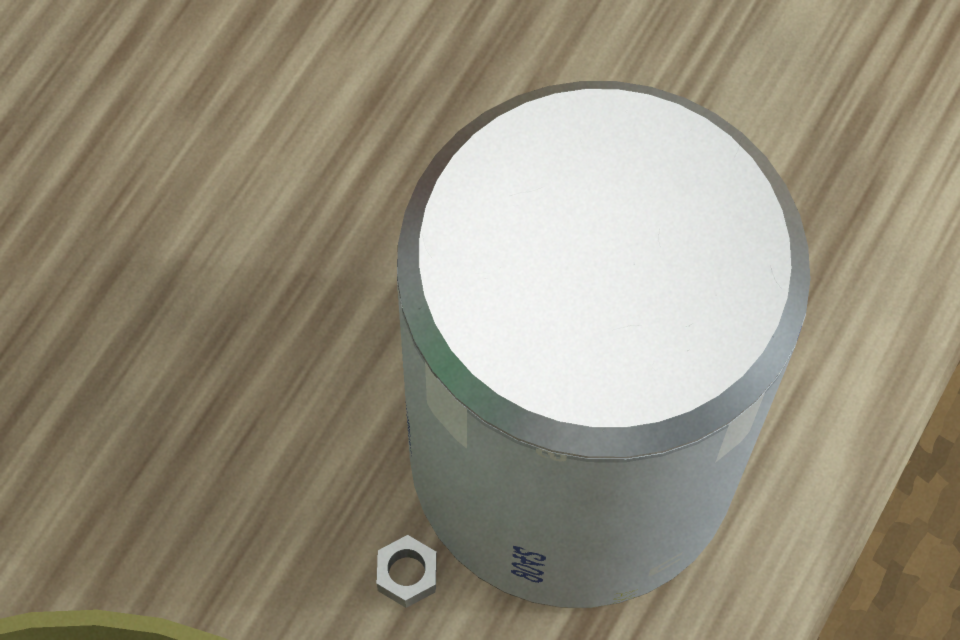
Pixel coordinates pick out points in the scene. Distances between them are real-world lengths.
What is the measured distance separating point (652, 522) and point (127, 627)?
0.102 metres

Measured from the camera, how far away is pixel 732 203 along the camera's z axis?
1.175 ft

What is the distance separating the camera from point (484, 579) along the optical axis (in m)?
0.438

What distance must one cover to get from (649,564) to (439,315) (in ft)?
0.307

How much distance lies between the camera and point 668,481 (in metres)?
0.363

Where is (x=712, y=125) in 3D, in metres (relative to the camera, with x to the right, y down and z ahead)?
(0.042, -0.035, 0.364)

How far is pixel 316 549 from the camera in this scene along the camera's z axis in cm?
44.7

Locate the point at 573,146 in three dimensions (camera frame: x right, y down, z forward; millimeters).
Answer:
(17, -31, 362)

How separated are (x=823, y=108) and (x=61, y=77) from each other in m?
0.187

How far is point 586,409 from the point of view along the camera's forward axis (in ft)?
1.125

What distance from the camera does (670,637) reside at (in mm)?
440

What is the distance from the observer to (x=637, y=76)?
494mm

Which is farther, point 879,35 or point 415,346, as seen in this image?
point 879,35

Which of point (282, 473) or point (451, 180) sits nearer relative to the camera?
point (451, 180)

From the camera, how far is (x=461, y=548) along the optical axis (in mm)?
430

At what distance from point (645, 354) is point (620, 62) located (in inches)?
6.47

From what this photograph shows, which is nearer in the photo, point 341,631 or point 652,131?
point 652,131

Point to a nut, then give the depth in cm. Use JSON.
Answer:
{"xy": [406, 551], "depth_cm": 44.1}
